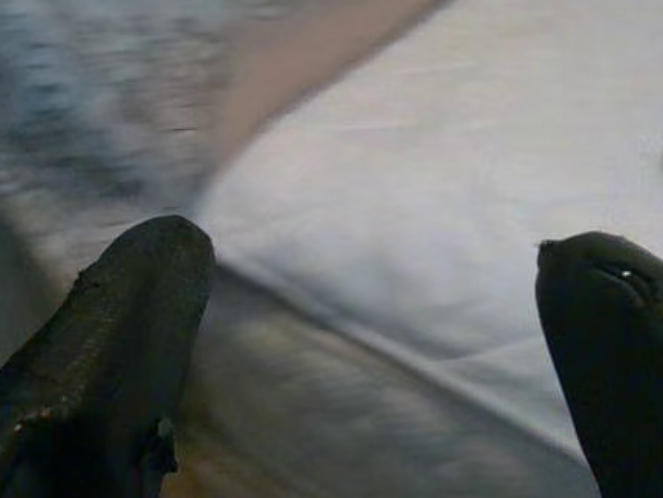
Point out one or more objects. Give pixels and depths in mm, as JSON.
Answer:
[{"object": "mattress", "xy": [550, 146], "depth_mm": 517}]

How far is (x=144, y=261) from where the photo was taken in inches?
3.26

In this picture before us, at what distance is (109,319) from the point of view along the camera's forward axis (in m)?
0.070

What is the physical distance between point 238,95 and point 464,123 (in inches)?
7.88

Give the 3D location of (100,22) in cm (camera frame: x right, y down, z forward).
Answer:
(-16.1, -15.7, 42.5)

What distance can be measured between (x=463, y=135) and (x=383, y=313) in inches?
7.54

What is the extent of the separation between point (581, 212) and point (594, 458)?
0.395m

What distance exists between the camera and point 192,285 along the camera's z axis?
0.094 m

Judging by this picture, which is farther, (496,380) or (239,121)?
(239,121)

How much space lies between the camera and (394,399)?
0.445 metres

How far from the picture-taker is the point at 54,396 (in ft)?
0.201

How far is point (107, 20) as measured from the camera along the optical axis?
1.406 feet

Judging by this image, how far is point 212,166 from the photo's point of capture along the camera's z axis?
0.508m

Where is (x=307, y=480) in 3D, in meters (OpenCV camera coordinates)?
(-0.021, 0.194, 0.544)

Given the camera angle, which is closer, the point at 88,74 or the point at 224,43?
the point at 88,74

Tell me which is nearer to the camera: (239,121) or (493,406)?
(493,406)

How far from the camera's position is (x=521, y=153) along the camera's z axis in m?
0.511

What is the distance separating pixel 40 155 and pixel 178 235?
1.158 feet
